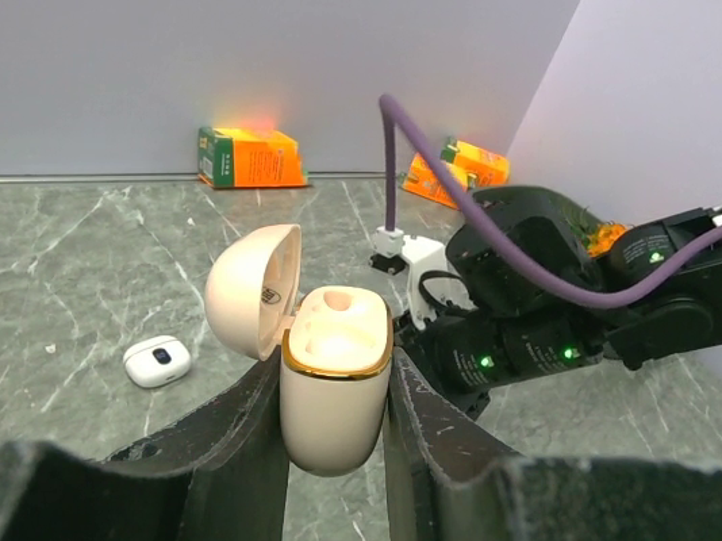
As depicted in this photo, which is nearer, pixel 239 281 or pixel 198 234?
pixel 239 281

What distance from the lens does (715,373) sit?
767 millimetres

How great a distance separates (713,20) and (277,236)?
0.87 metres

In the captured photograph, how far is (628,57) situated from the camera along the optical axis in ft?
2.77

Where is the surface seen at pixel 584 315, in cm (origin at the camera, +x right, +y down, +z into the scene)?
(13.8, 2.8, 32.4)

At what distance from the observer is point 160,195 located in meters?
0.70

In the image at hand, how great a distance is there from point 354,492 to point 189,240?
0.36 m

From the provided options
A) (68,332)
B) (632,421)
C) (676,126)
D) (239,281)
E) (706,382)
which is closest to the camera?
(239,281)

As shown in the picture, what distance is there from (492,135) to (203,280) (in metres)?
0.66

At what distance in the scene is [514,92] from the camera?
970mm

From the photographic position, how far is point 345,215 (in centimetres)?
79.1

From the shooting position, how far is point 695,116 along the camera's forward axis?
0.77m

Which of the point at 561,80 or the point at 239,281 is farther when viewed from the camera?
the point at 561,80

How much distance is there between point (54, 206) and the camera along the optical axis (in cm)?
61.9

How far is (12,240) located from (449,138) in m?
0.71

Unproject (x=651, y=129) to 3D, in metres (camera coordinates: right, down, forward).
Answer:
(0.452, -0.220, 0.825)

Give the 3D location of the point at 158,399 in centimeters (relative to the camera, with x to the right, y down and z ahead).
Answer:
(-17.4, 11.1, 45.0)

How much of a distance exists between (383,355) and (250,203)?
2.159 feet

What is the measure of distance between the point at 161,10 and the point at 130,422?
0.48 metres

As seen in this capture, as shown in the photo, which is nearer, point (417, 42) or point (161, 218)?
point (161, 218)

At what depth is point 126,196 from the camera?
67.4 cm

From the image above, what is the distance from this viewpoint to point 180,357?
1.530ft

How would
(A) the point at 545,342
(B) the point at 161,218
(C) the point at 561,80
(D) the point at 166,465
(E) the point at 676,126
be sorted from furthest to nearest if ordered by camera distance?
1. (C) the point at 561,80
2. (E) the point at 676,126
3. (B) the point at 161,218
4. (A) the point at 545,342
5. (D) the point at 166,465
